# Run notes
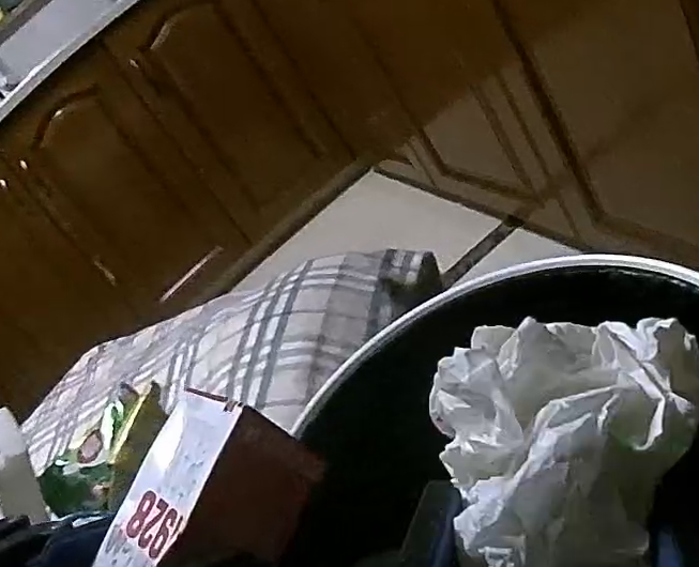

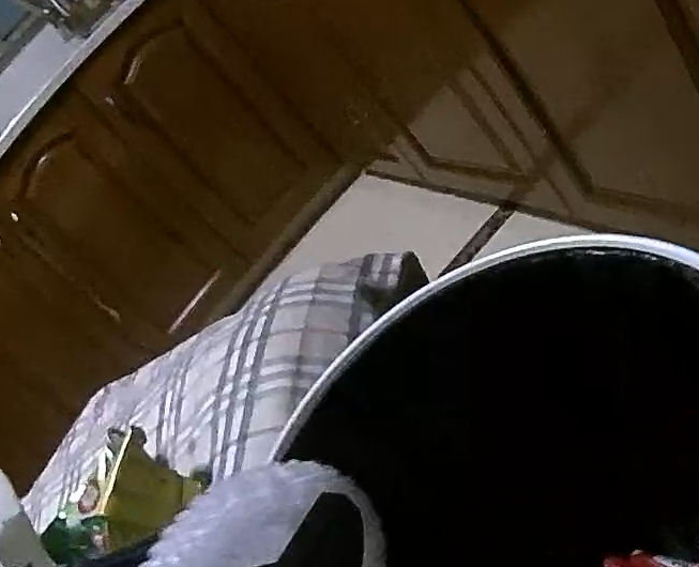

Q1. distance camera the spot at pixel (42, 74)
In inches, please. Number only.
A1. 62.7

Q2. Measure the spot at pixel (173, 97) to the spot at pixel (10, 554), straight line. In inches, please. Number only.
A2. 49.8

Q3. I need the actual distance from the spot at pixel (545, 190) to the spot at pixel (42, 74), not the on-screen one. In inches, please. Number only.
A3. 55.0

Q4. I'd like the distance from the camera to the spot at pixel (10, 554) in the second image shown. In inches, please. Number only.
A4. 11.1

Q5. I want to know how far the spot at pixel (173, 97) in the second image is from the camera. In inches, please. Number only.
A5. 55.4

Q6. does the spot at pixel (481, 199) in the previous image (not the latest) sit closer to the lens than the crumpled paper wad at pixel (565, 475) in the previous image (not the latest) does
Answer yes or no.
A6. no

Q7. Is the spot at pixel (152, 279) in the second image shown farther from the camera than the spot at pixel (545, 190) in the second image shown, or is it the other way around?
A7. spot at pixel (152, 279) in the second image shown

